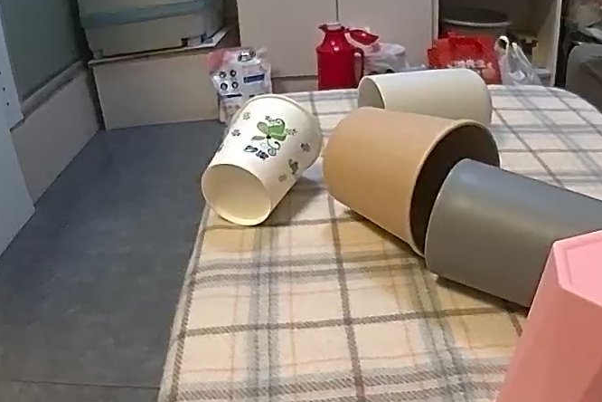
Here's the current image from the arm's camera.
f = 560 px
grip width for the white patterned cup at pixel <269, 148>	2.3 inches
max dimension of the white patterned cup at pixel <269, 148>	4.0 inches
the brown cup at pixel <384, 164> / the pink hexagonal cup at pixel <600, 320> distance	7.1 inches
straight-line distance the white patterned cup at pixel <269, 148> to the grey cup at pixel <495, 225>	6.6 inches
